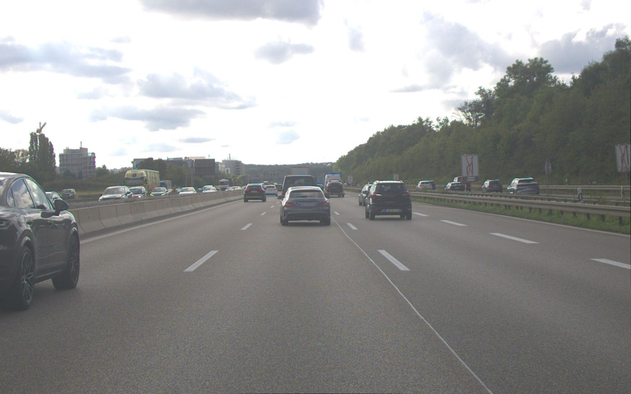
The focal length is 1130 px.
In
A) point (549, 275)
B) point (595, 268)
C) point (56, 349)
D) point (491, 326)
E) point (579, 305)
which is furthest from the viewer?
point (595, 268)

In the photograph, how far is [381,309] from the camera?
13067 mm

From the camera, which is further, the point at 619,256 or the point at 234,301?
the point at 619,256

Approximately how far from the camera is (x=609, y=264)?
19.3 meters

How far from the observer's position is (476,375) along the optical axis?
8.67 meters

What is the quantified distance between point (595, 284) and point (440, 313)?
392 centimetres

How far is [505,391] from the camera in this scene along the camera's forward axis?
8033mm

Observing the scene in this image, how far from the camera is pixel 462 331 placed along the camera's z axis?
1115cm

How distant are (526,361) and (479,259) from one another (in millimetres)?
11625

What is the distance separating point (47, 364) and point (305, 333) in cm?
272

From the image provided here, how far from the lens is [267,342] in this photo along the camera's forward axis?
1037 cm

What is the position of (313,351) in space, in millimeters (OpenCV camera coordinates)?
(1, 1396, 9961)

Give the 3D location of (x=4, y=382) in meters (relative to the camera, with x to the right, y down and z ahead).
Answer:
(-2.35, 1.43, 8.59)

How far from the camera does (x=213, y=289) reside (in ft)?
51.0

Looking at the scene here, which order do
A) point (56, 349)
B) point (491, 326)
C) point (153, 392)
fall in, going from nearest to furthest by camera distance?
point (153, 392)
point (56, 349)
point (491, 326)

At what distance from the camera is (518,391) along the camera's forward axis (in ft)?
26.3

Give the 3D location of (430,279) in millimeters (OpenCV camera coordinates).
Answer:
(1751, 1282, 16864)

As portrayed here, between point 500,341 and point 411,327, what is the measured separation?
1.23 metres

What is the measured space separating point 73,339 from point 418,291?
5.54 meters

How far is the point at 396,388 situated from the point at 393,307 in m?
5.00

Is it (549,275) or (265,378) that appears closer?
(265,378)

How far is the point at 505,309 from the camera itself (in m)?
13.0

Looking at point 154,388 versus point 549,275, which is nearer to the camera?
point 154,388
